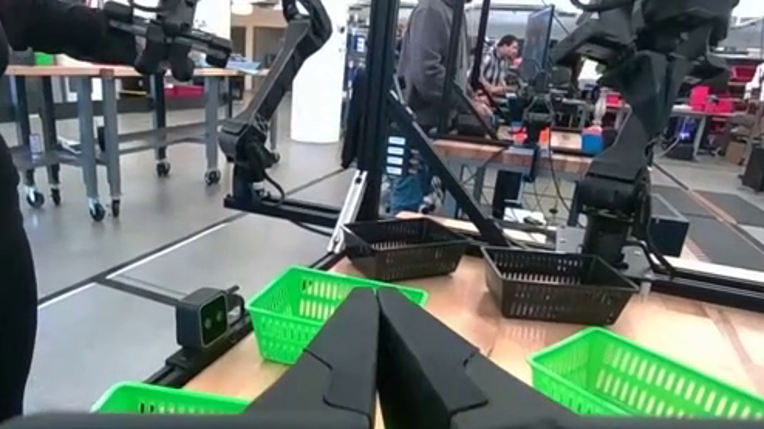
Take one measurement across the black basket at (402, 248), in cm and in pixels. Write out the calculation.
Physical size ≈ 17.0 cm
Opposite edges: (347, 255), (467, 242)
Size in the image = √((467 - 347)² + (255 - 242)²) = 121 px
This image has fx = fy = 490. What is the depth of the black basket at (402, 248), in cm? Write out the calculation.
Depth = focal length · physical size / size in the image = 490 · 17.0 / 121 = 68.8 cm
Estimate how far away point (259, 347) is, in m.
0.460
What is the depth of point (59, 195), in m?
3.692
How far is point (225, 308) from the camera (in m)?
0.486
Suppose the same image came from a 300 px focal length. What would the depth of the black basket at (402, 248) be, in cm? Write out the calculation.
Depth = focal length · physical size / size in the image = 300 · 17.0 / 121 = 42.1 cm
